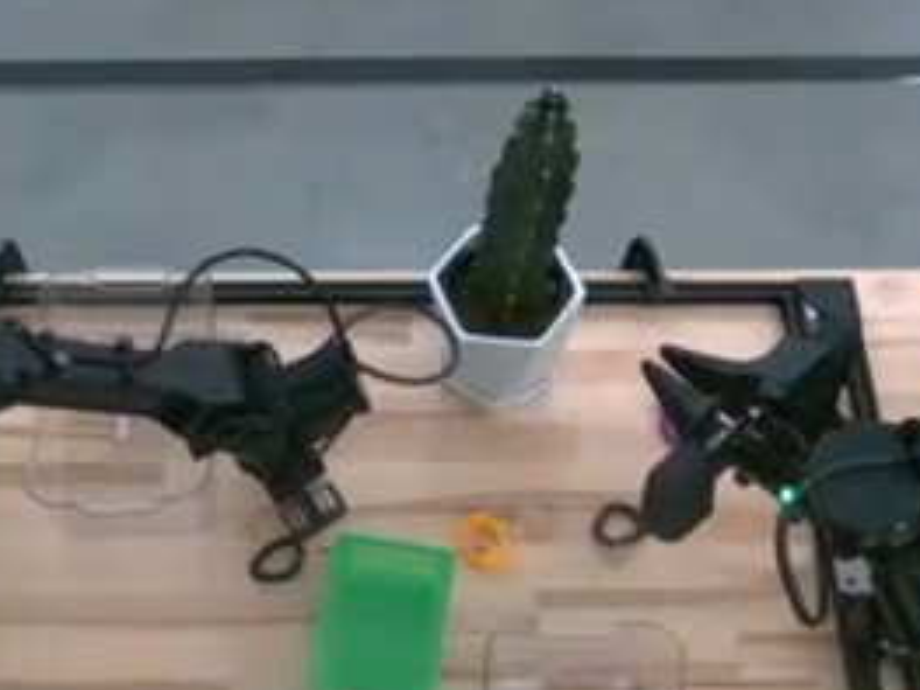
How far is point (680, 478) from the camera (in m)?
0.683
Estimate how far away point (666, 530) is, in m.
0.711
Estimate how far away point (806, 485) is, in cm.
68.3
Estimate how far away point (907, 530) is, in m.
0.606
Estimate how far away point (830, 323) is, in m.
0.739
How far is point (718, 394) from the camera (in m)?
0.764
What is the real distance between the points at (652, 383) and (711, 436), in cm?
6.2
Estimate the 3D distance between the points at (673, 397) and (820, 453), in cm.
10.1
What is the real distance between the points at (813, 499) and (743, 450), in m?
0.053
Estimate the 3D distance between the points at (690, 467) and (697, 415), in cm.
4.3
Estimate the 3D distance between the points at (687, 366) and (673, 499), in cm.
12.5
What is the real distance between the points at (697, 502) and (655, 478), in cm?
3.9
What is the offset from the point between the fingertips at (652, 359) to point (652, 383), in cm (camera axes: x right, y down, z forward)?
-0.3, 1.8, -1.3
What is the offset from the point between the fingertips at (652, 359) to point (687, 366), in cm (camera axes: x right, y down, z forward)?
2.1, 0.6, -1.1
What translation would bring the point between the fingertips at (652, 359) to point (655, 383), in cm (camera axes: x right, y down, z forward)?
-0.2, 1.8, -1.8
